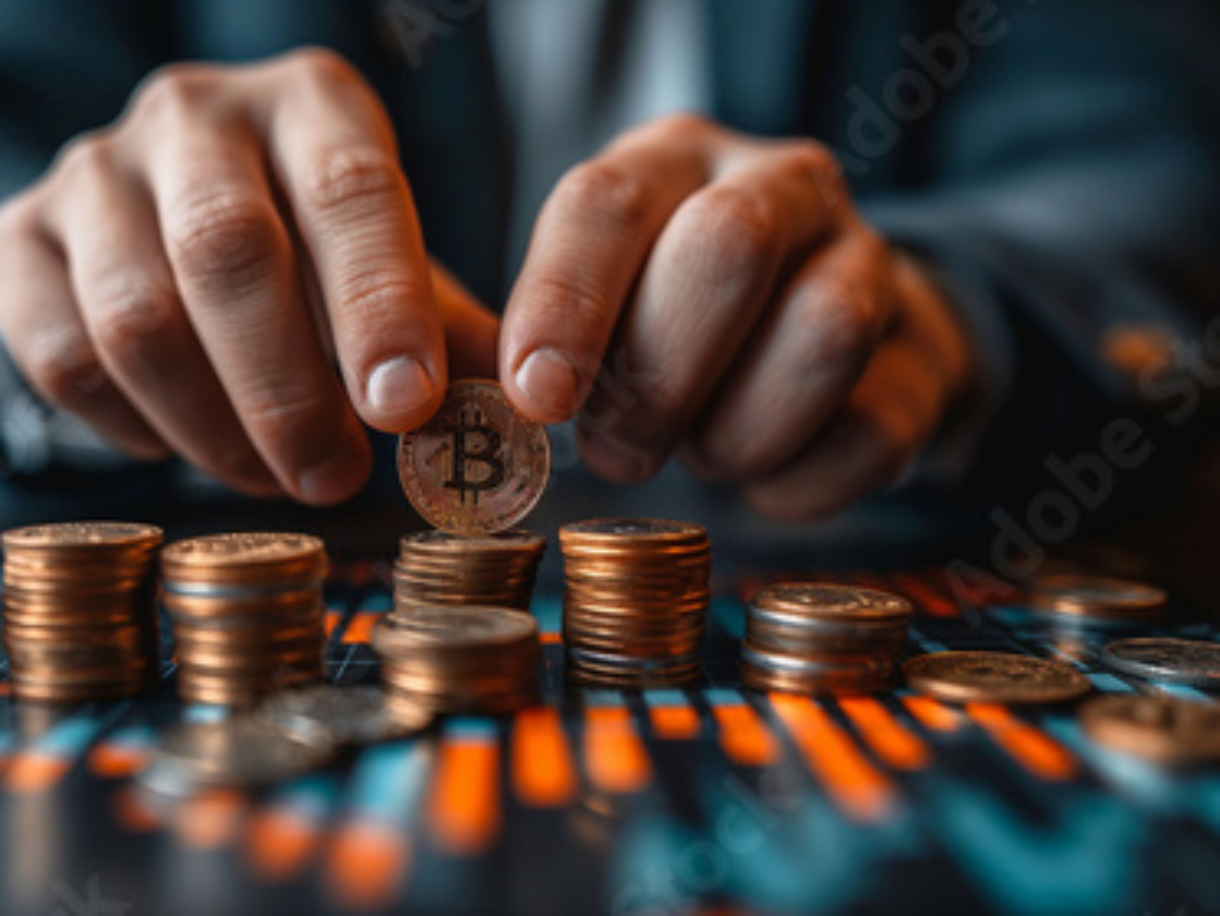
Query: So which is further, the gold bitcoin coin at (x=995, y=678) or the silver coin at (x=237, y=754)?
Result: gold bitcoin coin
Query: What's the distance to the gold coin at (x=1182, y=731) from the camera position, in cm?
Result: 29.0
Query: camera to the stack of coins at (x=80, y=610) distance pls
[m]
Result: 0.331
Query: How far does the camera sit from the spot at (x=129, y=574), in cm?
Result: 33.7
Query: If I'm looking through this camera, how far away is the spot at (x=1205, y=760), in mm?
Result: 282
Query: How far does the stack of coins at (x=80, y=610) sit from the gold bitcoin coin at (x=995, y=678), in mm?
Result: 184
